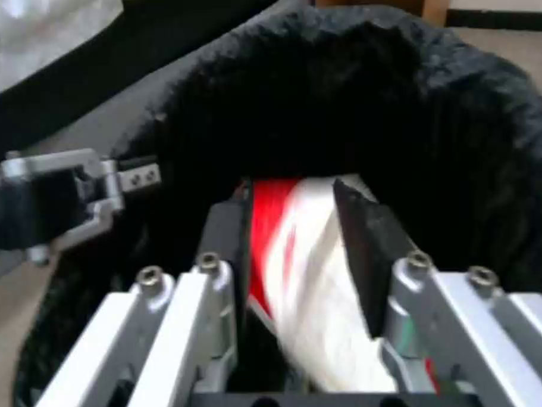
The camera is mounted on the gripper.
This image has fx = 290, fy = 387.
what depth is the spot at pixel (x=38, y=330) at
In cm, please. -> 14.9
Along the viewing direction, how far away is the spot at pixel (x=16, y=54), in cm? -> 49.8
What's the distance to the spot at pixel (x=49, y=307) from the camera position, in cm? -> 15.7
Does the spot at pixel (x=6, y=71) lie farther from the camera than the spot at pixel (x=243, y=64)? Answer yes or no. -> yes
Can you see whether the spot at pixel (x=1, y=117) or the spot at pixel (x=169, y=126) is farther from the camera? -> spot at pixel (x=1, y=117)
